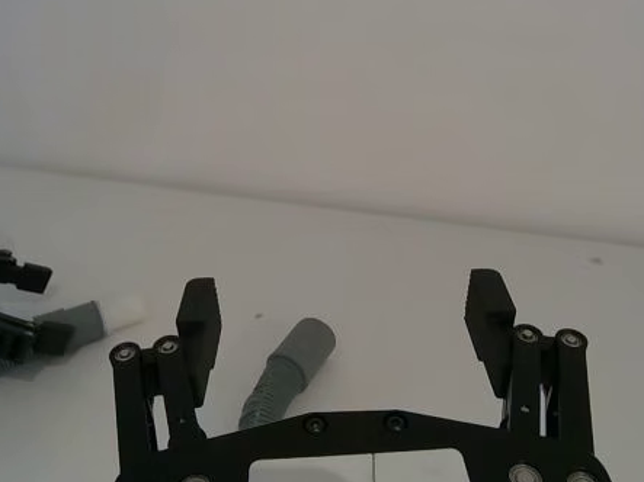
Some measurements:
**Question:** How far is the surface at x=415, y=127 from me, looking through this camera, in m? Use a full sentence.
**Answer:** The depth of the surface at x=415, y=127 is 0.447 meters.

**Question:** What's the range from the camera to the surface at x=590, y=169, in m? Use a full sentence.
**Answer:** The distance between the lens and the surface at x=590, y=169 is 0.432 meters.

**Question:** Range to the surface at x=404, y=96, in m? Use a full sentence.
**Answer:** The surface at x=404, y=96 appears at a camera distance of 0.434 meters.

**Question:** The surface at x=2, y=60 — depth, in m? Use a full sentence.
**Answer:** From where the picture was taken, the surface at x=2, y=60 is about 0.491 meters away.

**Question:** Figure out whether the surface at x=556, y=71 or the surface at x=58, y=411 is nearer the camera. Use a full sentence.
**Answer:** From the camera's viewpoint, the closer of the surface at x=58, y=411 and the surface at x=556, y=71 is the surface at x=58, y=411.

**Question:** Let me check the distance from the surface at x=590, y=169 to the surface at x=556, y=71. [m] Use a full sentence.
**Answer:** The 3D distance between the surface at x=590, y=169 and the surface at x=556, y=71 comes to 0.084 meters.

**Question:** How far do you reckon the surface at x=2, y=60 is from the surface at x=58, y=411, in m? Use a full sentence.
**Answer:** The real-world distance between the surface at x=2, y=60 and the surface at x=58, y=411 is approximately 0.330 meters.

